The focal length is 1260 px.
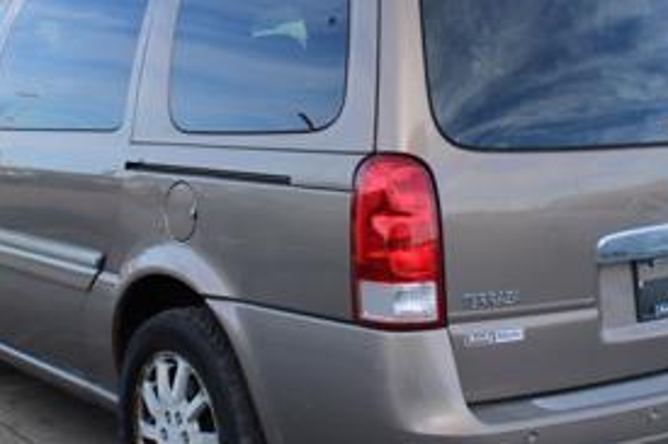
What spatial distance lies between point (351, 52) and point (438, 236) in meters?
0.57

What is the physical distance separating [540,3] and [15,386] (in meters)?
3.37

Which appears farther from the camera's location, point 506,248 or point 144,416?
point 144,416

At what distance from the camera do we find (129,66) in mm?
4287

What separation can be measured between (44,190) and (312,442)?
1.68 metres

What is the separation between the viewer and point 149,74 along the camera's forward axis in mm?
4163

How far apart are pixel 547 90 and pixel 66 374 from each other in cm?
220

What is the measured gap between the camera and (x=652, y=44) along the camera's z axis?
371cm

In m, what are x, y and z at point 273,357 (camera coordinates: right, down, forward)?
(-0.17, 0.38, 3.53)

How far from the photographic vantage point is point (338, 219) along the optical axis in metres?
3.29

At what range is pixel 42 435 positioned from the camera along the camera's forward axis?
5148 millimetres

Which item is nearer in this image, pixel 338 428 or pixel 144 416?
pixel 338 428

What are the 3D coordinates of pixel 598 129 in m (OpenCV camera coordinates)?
(0.74, -0.26, 3.50)

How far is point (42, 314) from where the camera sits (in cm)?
474

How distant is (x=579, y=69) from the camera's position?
11.5ft

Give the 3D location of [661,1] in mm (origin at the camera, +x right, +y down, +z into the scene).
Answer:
(996, -671, 3791)

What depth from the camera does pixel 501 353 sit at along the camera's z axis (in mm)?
3307

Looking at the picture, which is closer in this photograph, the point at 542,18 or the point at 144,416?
the point at 542,18

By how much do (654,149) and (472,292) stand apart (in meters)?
0.75

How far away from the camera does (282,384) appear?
3516mm

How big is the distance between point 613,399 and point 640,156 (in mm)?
679
